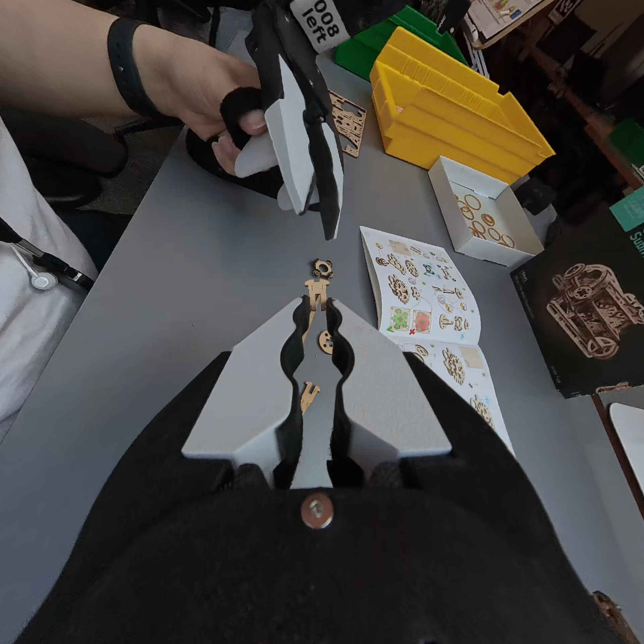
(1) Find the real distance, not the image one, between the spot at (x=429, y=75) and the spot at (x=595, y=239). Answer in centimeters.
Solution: 43 centimeters.
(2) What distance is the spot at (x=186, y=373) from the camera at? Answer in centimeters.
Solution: 20 centimeters.
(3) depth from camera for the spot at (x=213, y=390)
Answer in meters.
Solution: 0.08 meters.
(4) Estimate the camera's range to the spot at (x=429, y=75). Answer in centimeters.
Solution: 52 centimeters.
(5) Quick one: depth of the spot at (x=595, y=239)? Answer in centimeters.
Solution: 33 centimeters.
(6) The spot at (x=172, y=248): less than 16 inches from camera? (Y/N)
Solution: Y.
